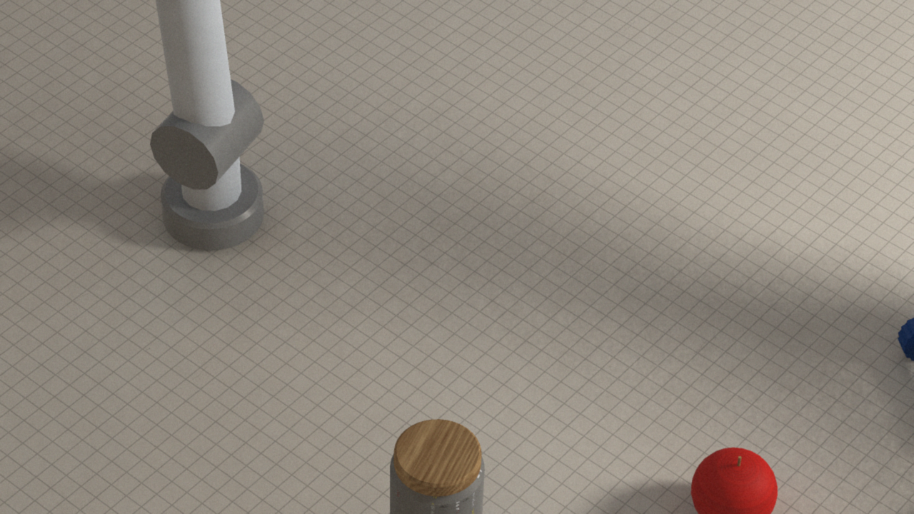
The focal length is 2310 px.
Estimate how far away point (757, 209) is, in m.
2.155
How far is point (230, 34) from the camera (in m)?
2.311
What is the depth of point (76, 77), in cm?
226.1
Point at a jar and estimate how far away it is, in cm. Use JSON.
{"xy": [437, 470], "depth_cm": 174.7}
